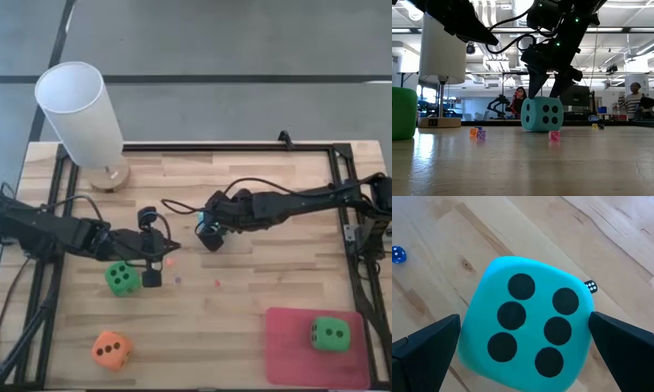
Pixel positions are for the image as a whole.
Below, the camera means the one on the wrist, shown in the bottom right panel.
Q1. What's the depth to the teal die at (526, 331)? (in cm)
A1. Approximately 10.4 cm.

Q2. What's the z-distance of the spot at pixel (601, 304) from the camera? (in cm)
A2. 19.9 cm.

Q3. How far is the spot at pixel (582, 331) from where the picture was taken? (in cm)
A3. Maybe 10.9 cm.

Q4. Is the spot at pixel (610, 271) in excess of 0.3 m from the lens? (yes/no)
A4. no

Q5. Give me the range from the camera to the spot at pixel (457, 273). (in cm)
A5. Around 19.3 cm.

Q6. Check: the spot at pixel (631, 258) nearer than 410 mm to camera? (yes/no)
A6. yes

